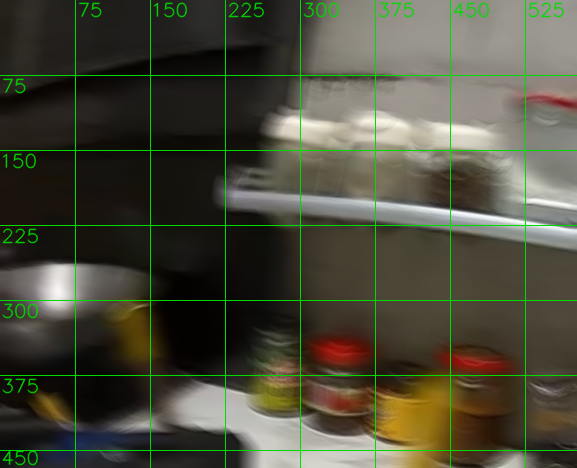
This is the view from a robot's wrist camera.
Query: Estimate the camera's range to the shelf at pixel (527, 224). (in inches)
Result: 18.8
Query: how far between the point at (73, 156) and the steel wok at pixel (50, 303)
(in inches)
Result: 9.8
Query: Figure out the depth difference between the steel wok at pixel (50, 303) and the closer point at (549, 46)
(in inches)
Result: 9.6
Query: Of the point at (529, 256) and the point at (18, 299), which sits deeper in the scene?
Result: point at (18, 299)
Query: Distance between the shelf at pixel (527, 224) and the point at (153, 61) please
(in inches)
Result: 23.6
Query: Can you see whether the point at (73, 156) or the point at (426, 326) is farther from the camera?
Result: point at (73, 156)
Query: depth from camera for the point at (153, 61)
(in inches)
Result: 31.5
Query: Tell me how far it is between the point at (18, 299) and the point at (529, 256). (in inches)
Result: 29.4
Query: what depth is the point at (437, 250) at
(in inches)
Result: 25.5
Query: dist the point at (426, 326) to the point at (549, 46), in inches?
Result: 15.2
